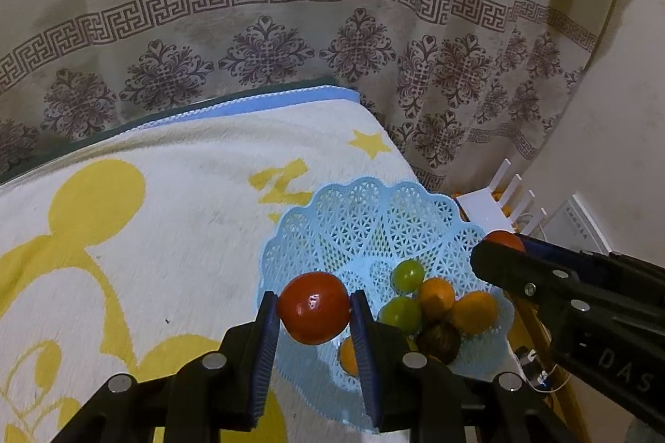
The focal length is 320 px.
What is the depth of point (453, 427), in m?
0.052
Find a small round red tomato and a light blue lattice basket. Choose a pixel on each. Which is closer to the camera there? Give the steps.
Small round red tomato: pixel (312, 306), depth ~ 11.0 cm
Light blue lattice basket: pixel (358, 229), depth ~ 30.0 cm
Compare the depths: 11.0 < 30.0
Closer: small round red tomato
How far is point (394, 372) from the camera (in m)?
0.075
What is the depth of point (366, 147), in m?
0.380
